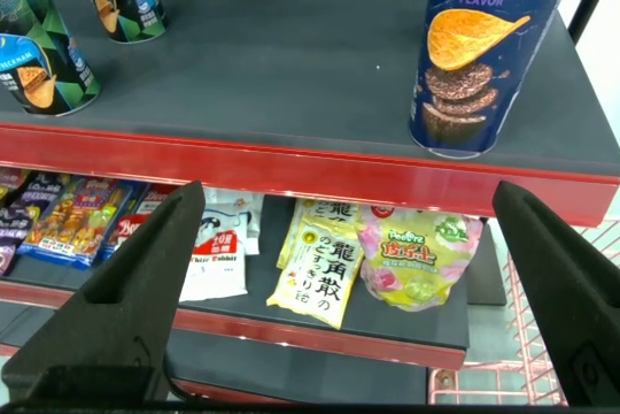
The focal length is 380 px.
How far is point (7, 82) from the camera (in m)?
0.28
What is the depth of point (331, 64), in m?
0.34
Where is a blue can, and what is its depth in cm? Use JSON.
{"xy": [483, 36], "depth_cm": 19.5}
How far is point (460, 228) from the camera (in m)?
0.53
